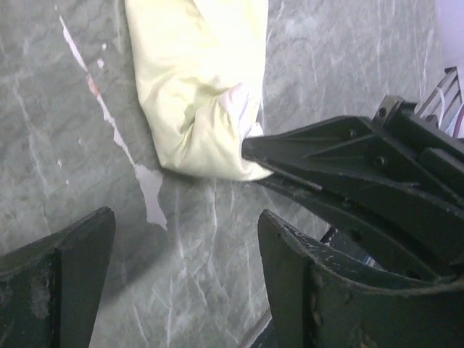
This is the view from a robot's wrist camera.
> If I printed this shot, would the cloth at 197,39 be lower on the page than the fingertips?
no
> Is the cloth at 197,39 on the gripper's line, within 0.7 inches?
no
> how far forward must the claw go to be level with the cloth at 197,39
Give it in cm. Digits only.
8.6
